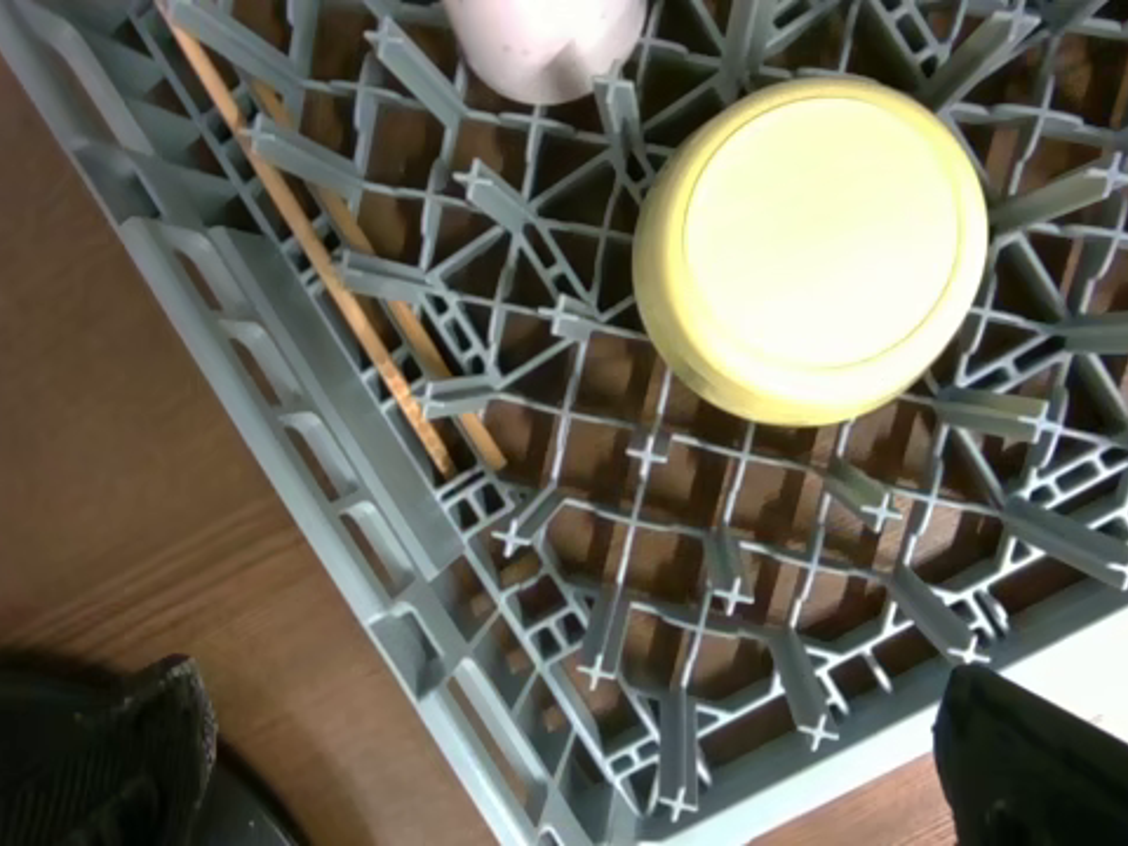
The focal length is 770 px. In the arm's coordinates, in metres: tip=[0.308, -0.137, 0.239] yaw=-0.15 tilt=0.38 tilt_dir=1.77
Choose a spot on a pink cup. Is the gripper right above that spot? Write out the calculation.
Pink cup: pixel (541, 45)
Spot straight below the gripper: (643, 465)
Error right in the picture ≈ -0.035 m
Error up in the picture ≈ 0.151 m
Picture right, in the arm's axes = (cos(yaw), sin(yaw)) = (cos(-0.15), sin(-0.15)) = (0.989, -0.149)
Picture up, in the arm's axes = (-sin(yaw), cos(yaw)) = (0.149, 0.989)
Move = error right · picture right + error up · picture up = -0.035 · (0.989, -0.149) + 0.151 · (0.149, 0.989) = (-0.012, 0.155) m
New position = tip + move = (0.308, -0.137) + (-0.012, 0.155) = (0.296, 0.018) m
Length of the move = √((-0.012)² + 0.155²) = 0.155 m
Lined up (within 0.02 m)? 0.155 ≥ 0.02, so no
